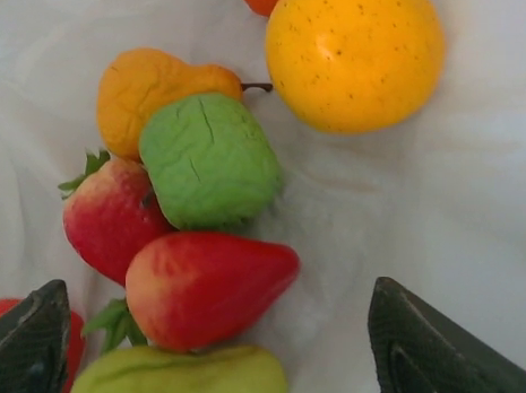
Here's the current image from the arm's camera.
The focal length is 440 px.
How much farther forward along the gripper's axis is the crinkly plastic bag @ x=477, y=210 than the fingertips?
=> 8.5 centimeters
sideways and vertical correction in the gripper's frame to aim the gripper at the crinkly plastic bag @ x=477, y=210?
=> Right: 10.9 centimeters, down: 3.4 centimeters
